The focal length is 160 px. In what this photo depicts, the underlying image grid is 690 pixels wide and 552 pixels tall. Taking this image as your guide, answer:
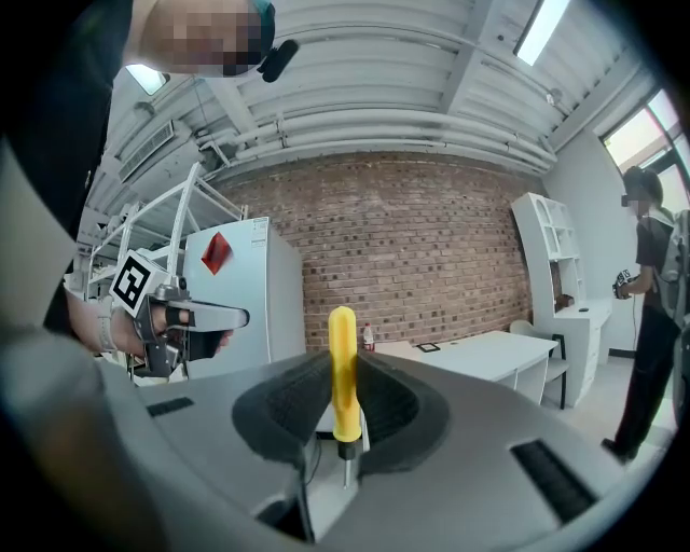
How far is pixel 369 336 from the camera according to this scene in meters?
1.099

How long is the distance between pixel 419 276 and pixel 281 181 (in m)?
1.535

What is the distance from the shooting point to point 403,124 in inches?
46.33

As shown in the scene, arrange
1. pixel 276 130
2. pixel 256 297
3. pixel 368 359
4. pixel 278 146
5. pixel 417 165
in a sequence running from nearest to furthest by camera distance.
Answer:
1. pixel 368 359
2. pixel 256 297
3. pixel 276 130
4. pixel 278 146
5. pixel 417 165

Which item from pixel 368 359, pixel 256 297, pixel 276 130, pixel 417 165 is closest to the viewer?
pixel 368 359

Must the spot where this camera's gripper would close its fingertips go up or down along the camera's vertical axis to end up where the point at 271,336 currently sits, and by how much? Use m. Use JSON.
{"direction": "down", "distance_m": 0.216}

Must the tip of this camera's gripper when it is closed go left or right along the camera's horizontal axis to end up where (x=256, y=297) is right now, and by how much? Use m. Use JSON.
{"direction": "left", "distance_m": 0.363}

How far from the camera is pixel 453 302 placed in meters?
1.175

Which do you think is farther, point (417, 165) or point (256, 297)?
point (417, 165)

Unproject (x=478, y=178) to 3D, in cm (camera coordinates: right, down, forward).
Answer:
(143.6, -103.2, 135.4)

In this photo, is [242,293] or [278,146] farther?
[278,146]

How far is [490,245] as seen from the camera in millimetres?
1232

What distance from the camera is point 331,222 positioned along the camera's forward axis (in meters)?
1.318

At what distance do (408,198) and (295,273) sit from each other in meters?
1.136

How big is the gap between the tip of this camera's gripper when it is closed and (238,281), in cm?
68.1

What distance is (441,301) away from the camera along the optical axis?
46.52 inches

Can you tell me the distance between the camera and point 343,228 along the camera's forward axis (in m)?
1.307

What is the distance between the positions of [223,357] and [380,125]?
1.984 m

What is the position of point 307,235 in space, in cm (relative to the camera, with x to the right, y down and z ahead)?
(-32.7, -30.4, 130.8)

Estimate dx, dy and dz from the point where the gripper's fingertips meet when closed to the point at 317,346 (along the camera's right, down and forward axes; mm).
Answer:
(-220, 514, 1060)

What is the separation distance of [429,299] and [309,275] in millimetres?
958

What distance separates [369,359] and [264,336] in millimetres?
627

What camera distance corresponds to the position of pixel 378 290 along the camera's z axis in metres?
1.218

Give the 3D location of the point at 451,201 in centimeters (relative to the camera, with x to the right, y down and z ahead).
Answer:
(98.0, -67.3, 131.6)

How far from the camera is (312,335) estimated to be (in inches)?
46.53

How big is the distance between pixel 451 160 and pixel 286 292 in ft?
6.795

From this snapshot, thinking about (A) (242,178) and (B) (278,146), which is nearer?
(B) (278,146)
